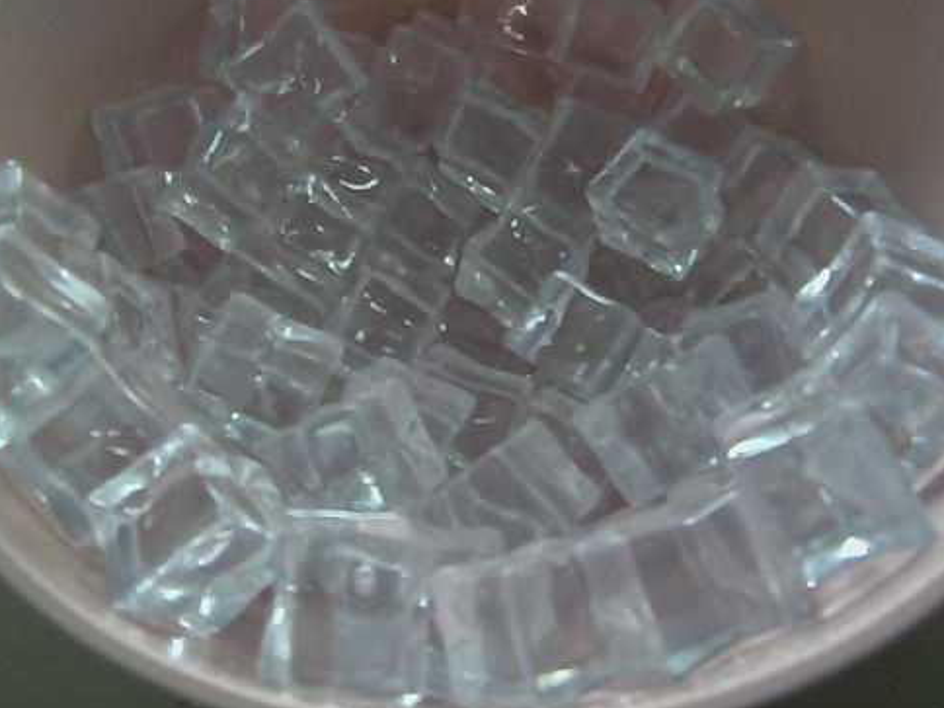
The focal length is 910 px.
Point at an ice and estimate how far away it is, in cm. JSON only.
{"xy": [654, 199], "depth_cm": 19.3}
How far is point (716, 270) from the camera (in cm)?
19.5
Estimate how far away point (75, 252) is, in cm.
16.4
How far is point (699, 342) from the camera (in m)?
0.17
